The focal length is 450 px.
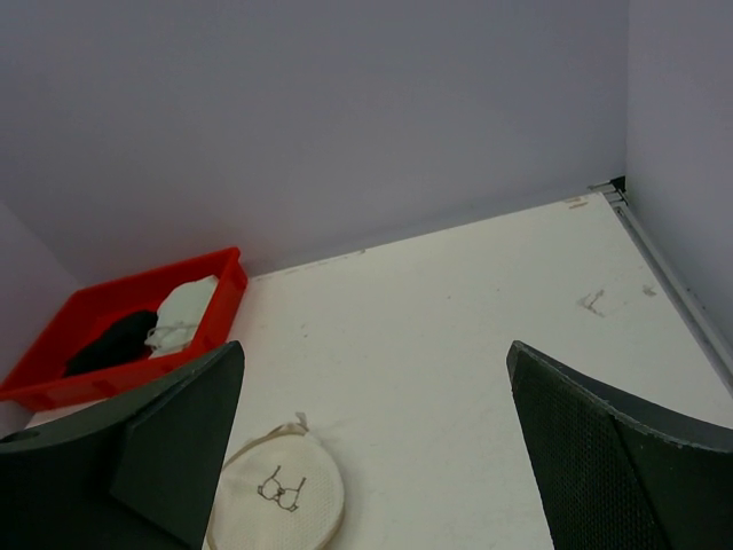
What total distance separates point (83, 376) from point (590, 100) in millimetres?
957

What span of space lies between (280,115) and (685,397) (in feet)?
2.306

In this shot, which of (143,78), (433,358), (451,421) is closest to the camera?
(451,421)

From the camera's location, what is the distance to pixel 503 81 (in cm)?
71.0

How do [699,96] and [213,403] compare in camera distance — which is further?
[699,96]

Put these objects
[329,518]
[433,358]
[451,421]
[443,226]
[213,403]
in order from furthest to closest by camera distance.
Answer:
1. [443,226]
2. [433,358]
3. [451,421]
4. [329,518]
5. [213,403]

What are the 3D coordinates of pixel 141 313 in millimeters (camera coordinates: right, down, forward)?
(-464, 62, 887)

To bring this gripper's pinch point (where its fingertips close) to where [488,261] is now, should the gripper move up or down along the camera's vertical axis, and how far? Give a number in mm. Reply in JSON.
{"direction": "up", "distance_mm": 52}

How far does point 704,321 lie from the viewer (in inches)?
21.38

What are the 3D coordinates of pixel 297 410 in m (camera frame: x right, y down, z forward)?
(-0.112, 0.183, 0.642)

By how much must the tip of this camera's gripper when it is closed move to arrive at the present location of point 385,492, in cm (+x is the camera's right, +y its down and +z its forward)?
(1.2, 22.1, 36.1)

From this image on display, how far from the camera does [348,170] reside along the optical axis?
0.825 m

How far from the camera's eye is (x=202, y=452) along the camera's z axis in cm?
11.4

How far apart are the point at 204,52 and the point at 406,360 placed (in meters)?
0.572

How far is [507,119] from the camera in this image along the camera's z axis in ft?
2.456

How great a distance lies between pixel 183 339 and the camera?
81.6 cm

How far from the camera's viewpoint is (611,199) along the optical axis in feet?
2.514

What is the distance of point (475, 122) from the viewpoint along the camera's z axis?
75.4 cm

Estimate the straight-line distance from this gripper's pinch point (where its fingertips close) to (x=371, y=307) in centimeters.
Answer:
60.6

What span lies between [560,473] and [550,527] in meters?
0.018

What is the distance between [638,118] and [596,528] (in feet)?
2.512

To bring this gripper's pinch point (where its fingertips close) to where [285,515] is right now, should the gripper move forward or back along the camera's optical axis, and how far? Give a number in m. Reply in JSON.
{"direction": "forward", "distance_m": 0.340}

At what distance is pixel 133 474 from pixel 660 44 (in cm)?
72.4

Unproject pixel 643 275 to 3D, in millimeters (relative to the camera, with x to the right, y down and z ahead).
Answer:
(369, -9, 617)

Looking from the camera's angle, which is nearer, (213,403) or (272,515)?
(213,403)

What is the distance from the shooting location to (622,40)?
2.170 ft
